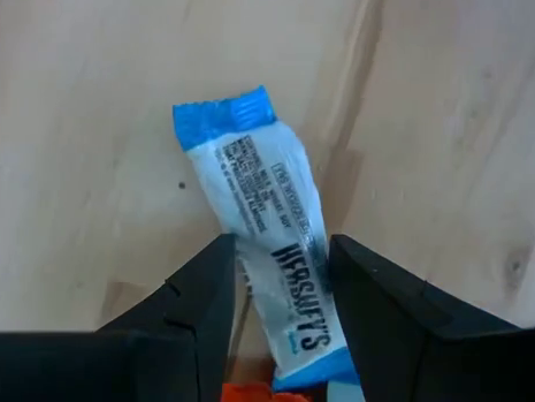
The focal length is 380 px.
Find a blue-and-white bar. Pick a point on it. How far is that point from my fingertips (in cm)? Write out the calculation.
Where the fingertips would meet: at (293, 256), depth ≈ 10.9 cm
Blue-and-white bar: at (265, 265), depth ≈ 10.5 cm
Forward = object depth - fingertip depth = 10.5 - 10.9 = -0.4 cm
Right of the fingertips ≈ -0.8 cm
Down from the fingertips ≈ 0.2 cm
Distance = √(forward² + right² + down²) = √((-0.4)² + (-0.8)² + 0.2²) = 0.9 cm
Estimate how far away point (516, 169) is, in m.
0.125
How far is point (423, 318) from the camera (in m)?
0.062
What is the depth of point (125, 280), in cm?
12.0
